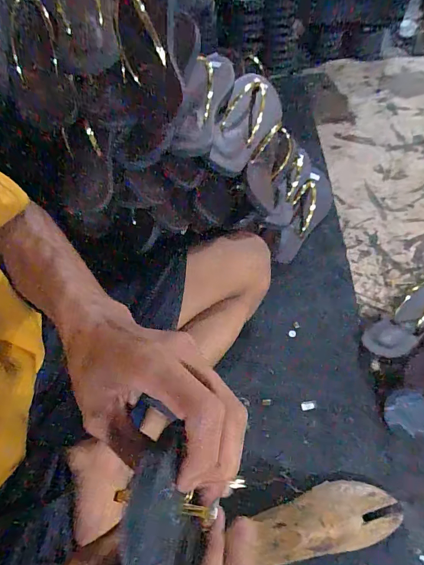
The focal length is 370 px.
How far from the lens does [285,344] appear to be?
1.969ft

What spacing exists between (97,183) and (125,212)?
59 millimetres

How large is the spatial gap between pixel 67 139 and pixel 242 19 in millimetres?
717

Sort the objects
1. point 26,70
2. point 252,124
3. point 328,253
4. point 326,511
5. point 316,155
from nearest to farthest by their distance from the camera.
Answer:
point 326,511 < point 26,70 < point 252,124 < point 328,253 < point 316,155

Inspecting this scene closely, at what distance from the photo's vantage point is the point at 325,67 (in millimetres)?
961

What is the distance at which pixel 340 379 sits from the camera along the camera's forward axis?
1.846 ft

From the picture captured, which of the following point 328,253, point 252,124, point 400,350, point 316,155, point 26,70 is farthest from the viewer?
point 316,155

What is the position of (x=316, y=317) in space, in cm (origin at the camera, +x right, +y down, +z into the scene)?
(17.5, 6.3, 62.0)

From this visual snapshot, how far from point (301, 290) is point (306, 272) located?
0.041m

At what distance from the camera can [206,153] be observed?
544 mm

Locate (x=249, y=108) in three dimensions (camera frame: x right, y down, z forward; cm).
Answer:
(5.8, -26.3, 61.8)

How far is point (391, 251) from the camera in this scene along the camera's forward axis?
0.709m

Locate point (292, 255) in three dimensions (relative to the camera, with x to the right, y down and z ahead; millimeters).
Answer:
(145, -41, 680)

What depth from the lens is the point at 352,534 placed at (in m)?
0.419

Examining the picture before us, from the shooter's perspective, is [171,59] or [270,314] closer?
[171,59]

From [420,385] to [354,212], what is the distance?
370mm

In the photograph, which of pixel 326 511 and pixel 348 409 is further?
pixel 348 409

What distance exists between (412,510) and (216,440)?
17.74 inches

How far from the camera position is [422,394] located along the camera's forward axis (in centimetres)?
52.0

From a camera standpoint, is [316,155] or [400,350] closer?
[400,350]

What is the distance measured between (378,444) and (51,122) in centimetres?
63.9

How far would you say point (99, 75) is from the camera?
20.23 inches

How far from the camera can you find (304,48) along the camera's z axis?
115.2cm
